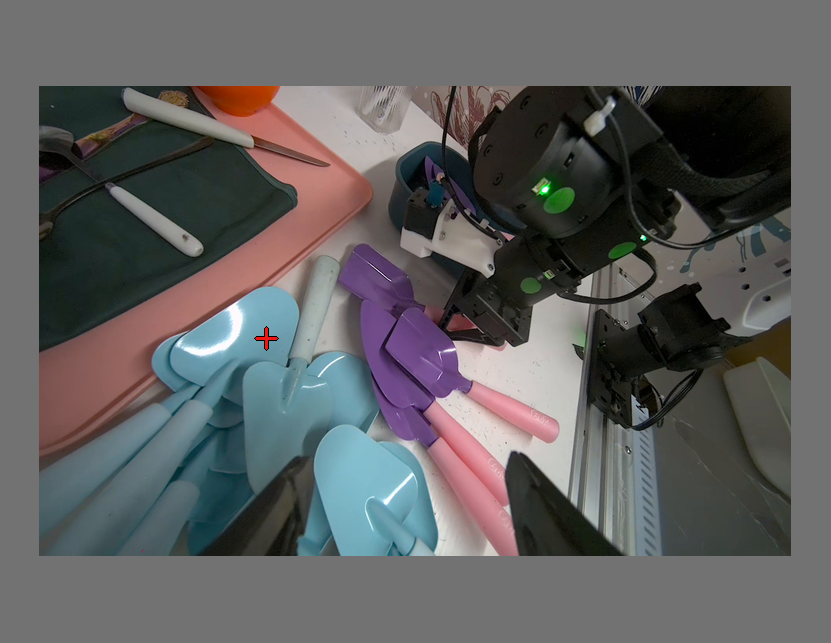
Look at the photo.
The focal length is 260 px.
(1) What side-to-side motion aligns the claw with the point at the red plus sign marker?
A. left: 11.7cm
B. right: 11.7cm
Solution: A. left: 11.7cm
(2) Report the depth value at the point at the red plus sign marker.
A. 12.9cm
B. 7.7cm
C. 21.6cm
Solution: C. 21.6cm
